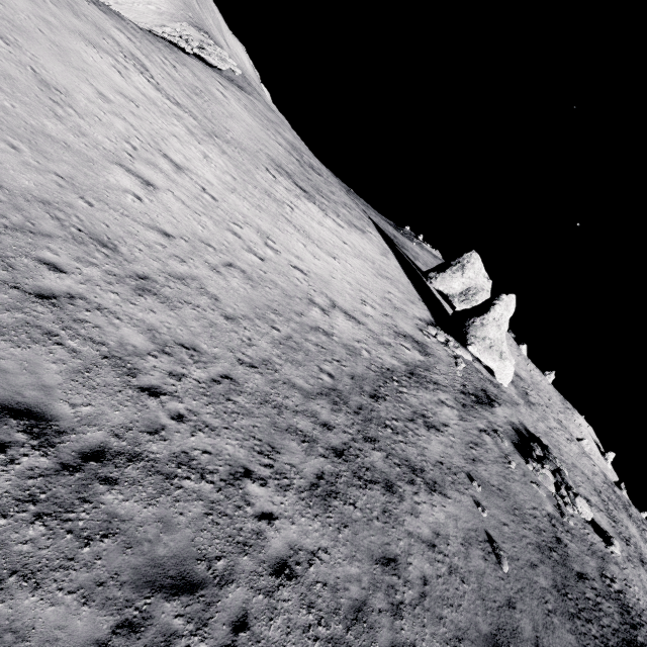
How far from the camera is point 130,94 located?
16016 mm

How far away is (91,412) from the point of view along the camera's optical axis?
6.71m

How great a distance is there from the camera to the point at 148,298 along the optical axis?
32.3ft

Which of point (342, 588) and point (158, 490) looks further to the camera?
point (342, 588)

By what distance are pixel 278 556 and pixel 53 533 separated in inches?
172

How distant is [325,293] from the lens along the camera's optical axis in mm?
18516

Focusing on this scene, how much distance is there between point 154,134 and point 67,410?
14582mm

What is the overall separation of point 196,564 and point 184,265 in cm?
940

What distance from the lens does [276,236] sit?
18.8m

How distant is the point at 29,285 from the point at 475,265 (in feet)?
129

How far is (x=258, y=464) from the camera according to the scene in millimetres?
8578

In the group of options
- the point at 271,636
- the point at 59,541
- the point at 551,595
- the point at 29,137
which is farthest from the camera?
the point at 551,595

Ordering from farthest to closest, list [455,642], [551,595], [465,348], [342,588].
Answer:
[465,348]
[551,595]
[455,642]
[342,588]

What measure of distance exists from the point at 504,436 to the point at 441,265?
24.5 meters

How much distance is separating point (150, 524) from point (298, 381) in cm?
669

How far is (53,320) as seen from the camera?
7402 millimetres

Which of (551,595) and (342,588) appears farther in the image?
(551,595)

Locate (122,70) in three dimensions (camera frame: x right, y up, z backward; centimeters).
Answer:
(-1033, 1304, -1666)

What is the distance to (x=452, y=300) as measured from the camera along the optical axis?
37.8 metres

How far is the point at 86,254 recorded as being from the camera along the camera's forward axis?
9.23 m

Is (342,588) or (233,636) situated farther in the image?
(342,588)

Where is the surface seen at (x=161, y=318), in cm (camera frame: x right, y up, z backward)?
(-487, 14, -970)

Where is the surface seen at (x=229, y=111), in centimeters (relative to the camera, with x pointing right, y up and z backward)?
(-726, 1644, -2511)
